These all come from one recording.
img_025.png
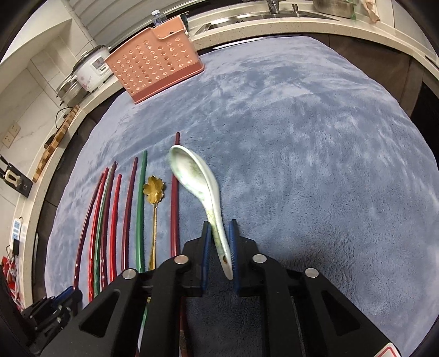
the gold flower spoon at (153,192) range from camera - 15.8 cm
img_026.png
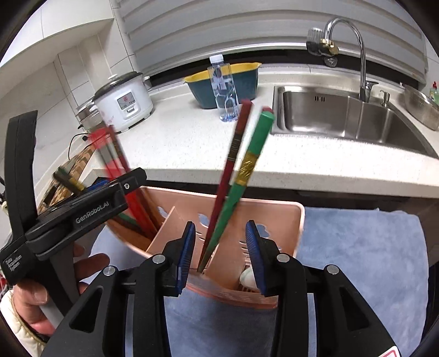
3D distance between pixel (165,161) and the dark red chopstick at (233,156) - 28.1 cm
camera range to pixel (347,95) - 47.8 cm
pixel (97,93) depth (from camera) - 49.0 cm
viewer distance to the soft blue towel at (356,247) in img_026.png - 18.1 cm
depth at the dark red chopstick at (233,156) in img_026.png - 11.5 cm
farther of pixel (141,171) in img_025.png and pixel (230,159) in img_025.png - pixel (141,171) in img_025.png
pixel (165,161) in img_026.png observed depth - 36.1 cm
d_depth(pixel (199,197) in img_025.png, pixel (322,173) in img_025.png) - 2.5 cm
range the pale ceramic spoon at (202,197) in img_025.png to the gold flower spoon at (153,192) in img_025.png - 5.4 cm
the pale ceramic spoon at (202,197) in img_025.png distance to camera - 13.7 cm
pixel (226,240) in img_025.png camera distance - 11.0 cm
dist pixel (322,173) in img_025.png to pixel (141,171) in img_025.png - 18.7 cm
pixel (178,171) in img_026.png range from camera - 33.5 cm
